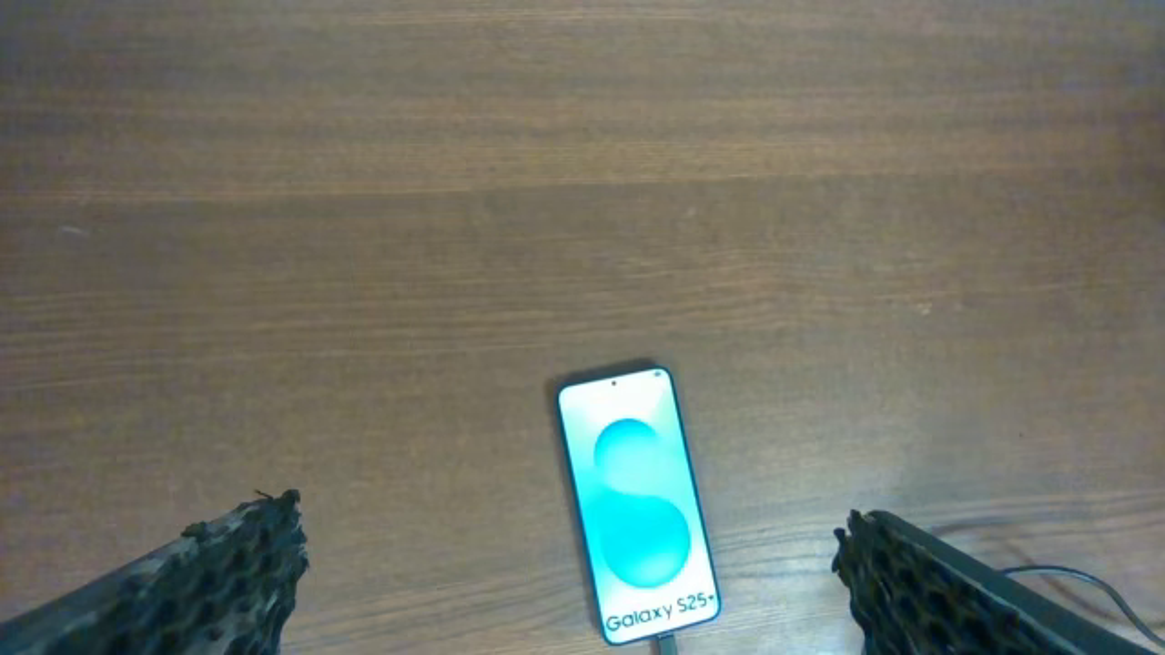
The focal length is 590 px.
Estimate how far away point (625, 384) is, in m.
0.371
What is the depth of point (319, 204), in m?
0.368
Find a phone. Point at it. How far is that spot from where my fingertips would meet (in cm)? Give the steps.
Where the fingertips would meet: pixel (577, 537), depth ≈ 9.5 cm
Phone: pixel (652, 574), depth ≈ 35.7 cm
Forward = object depth − fingertip depth = 35.7 − 9.5 = 26.2 cm
Right of the fingertips ≈ 4.3 cm
Down from the fingertips ≈ 11.5 cm
Distance = √(forward² + right² + down²) = √(26.2² + 4.3² + 11.5²) = 28.9 cm
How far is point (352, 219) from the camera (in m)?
0.370
